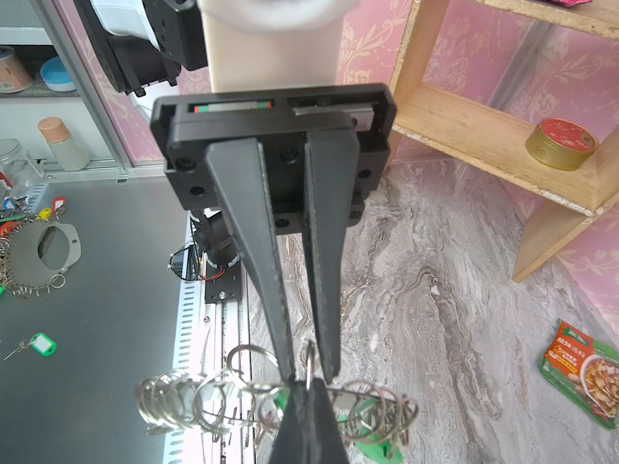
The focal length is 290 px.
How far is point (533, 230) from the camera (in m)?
0.661
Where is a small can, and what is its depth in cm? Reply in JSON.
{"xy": [561, 143], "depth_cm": 50.2}
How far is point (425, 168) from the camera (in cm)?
83.6
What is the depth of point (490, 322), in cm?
57.4
